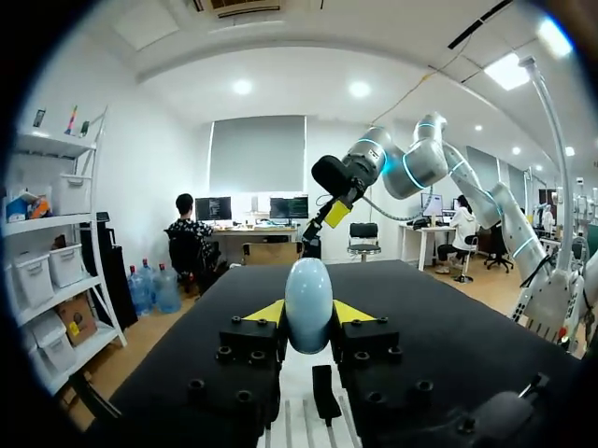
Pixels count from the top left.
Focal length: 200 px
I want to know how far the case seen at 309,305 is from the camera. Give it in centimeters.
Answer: Around 9.3 cm
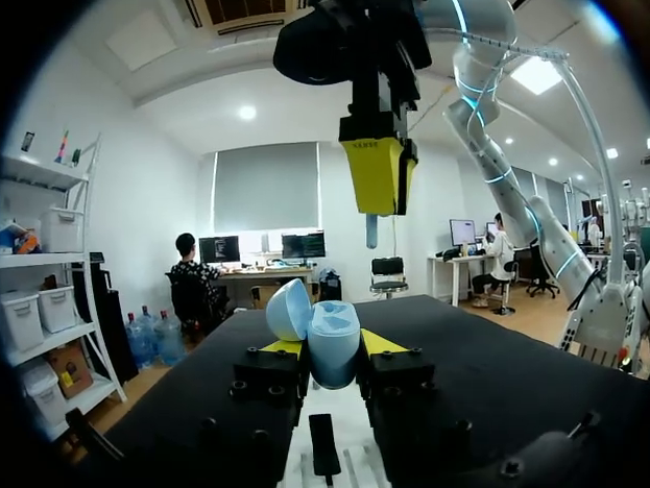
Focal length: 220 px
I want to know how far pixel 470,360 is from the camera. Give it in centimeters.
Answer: Around 26.3 cm
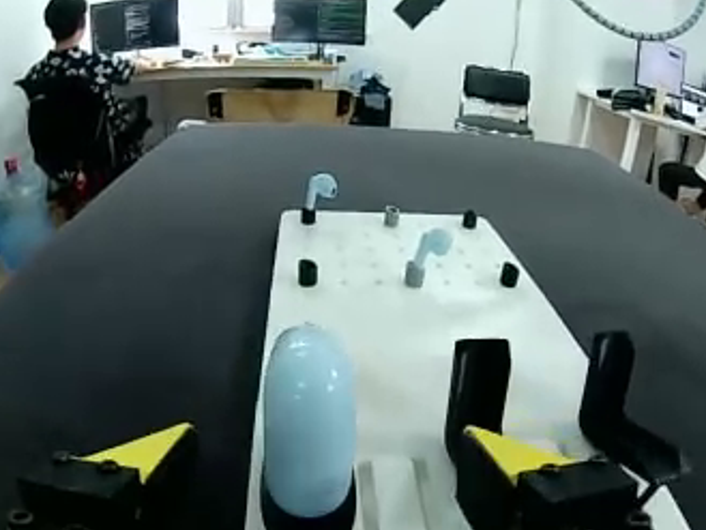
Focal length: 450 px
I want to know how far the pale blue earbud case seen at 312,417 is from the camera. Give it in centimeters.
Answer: Around 10.5 cm
